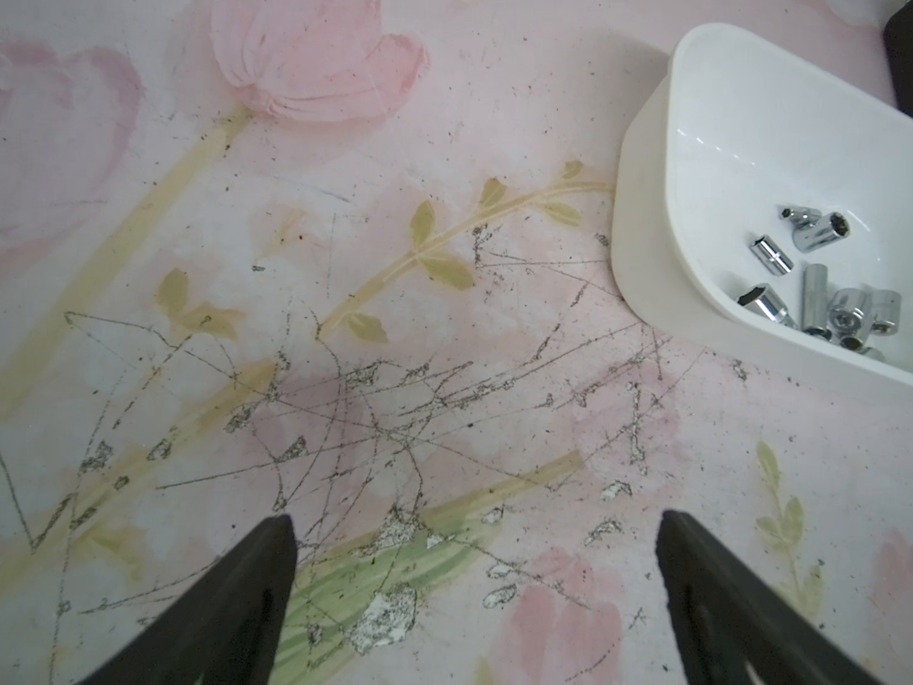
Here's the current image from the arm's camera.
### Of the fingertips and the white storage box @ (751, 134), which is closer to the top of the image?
The white storage box @ (751, 134)

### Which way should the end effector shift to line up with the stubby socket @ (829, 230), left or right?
Right

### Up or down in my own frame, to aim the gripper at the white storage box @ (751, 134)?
Up

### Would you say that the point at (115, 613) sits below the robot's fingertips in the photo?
Yes

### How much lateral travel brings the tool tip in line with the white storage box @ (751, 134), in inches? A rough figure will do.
Right by 7 in

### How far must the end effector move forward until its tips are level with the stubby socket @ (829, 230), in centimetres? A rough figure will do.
About 21 cm

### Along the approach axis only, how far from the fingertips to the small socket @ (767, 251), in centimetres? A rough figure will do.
About 20 cm

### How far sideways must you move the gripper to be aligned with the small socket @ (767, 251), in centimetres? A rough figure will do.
Right by 20 cm

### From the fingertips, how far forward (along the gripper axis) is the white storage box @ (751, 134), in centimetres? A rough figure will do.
About 24 cm

